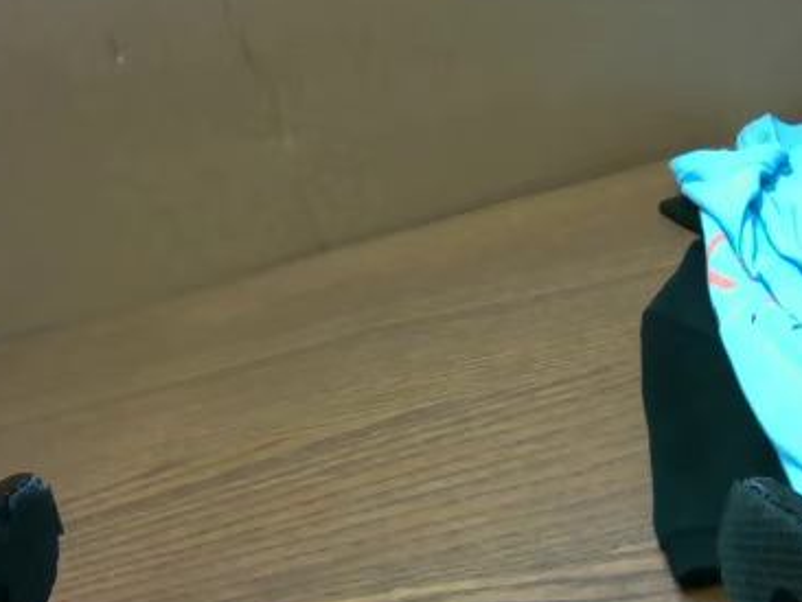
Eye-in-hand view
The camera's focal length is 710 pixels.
<question>Is the target, the black fabric at pixel (708, 443), left or right of where the fingers are?</question>
<answer>Relative to the end effector, the black fabric at pixel (708, 443) falls on the right.</answer>
<question>At what distance from the camera does the black fabric at pixel (708, 443) appear?</question>
<answer>The black fabric at pixel (708, 443) lies at roughly 315 millimetres from the camera.</answer>
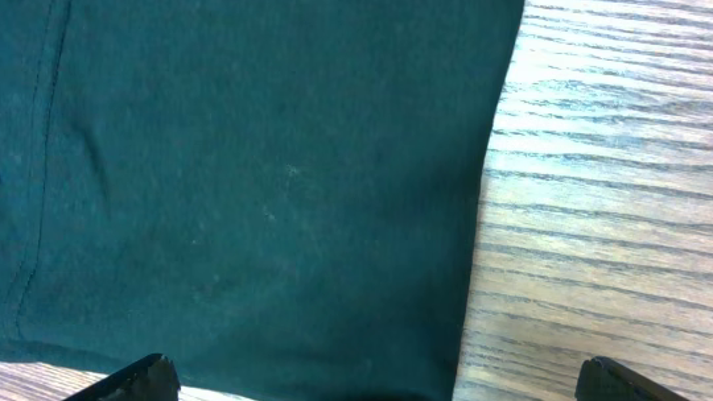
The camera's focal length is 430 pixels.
<question>Is the target, the black fabric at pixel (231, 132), left or right of where the fingers are?</question>
<answer>Relative to the end effector, the black fabric falls on the left.</answer>
<question>At what distance from the camera does the black fabric appear?</question>
<answer>The black fabric lies at roughly 188 millimetres from the camera.</answer>
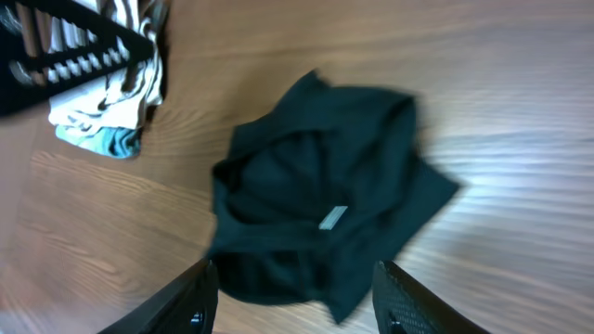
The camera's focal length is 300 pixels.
<question>Is the target, the black garment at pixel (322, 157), left or right of where the fingers are?</question>
<answer>Relative to the end effector, the black garment falls on the right.</answer>
<question>At what distance from the camera does the black garment appear?</question>
<answer>The black garment lies at roughly 294 millimetres from the camera.</answer>
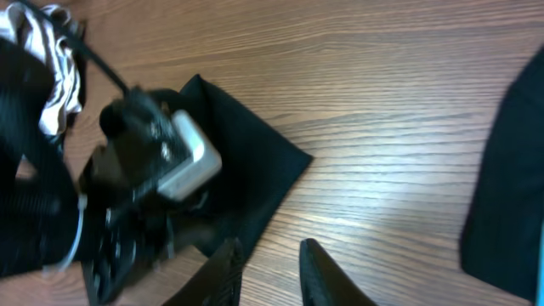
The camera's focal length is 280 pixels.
<question>Is the target, the black fabric at pixel (501, 233), left or right of where the fingers are?</question>
<answer>Relative to the end effector, the black fabric at pixel (501, 233) falls on the right.</answer>
<question>At what distance from the camera does the black fabric at pixel (501, 233) appear?</question>
<answer>The black fabric at pixel (501, 233) lies at roughly 236 millimetres from the camera.</answer>
